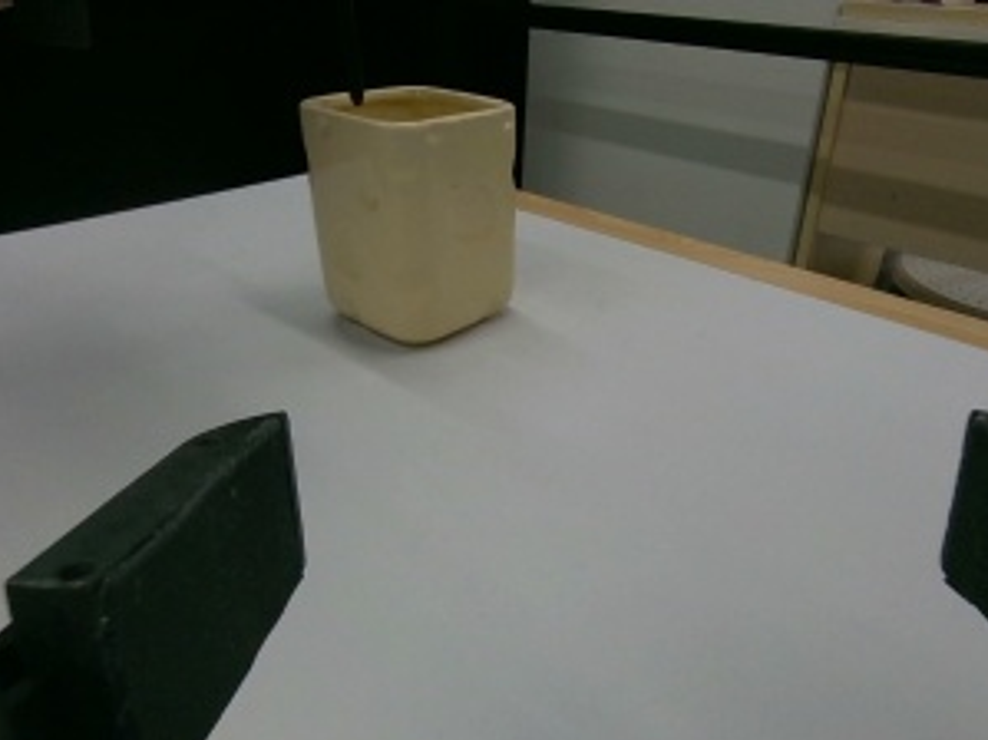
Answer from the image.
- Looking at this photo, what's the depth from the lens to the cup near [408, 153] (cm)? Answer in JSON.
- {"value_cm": 30.6}
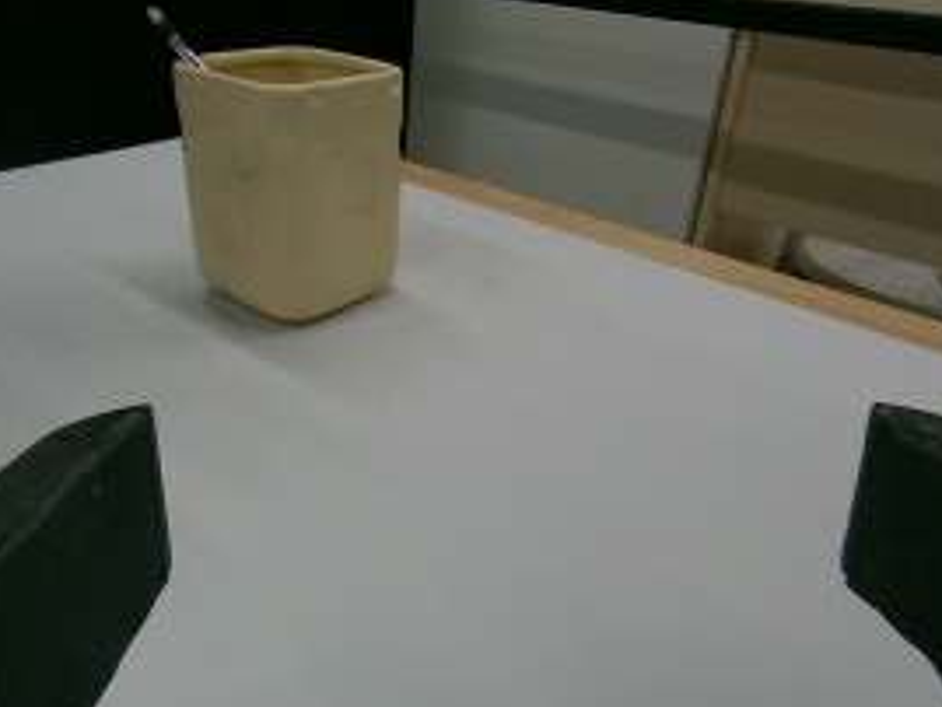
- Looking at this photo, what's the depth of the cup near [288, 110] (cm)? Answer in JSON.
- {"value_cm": 30.3}
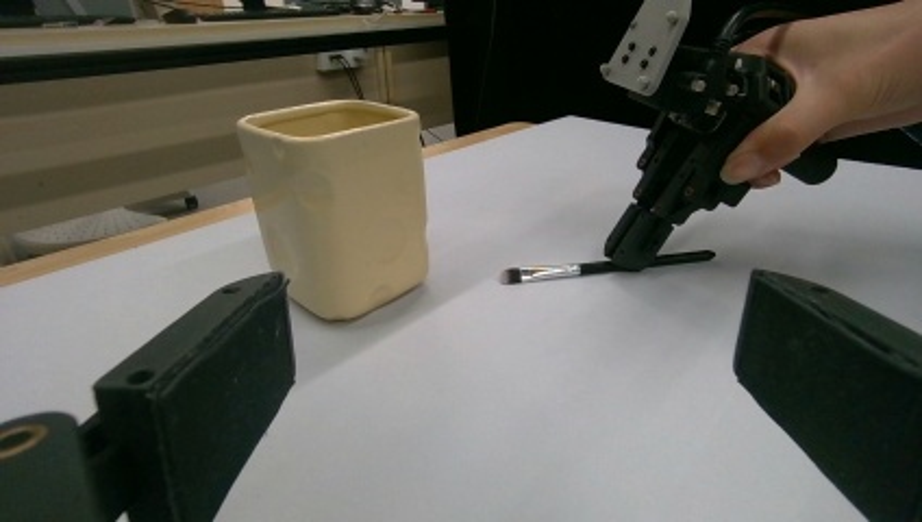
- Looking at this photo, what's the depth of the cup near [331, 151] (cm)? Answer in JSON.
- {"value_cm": 22.8}
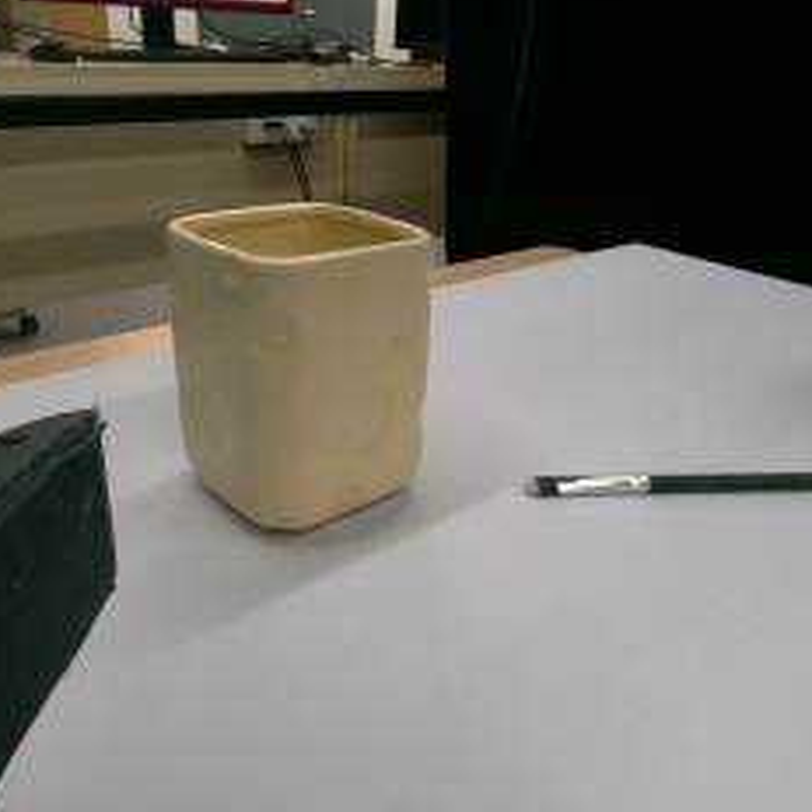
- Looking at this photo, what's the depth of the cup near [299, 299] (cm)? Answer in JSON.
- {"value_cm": 25.2}
